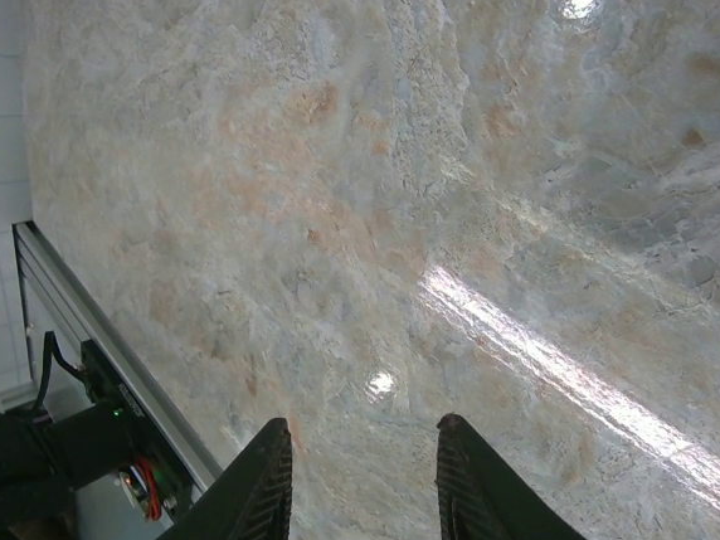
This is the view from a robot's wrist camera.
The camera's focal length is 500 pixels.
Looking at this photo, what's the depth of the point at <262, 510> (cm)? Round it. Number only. 7
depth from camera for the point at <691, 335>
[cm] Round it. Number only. 14
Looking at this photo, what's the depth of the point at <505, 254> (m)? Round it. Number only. 0.17
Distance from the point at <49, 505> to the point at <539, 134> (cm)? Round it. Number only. 46
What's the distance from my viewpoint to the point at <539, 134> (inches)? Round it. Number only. 6
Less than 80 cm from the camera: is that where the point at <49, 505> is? yes
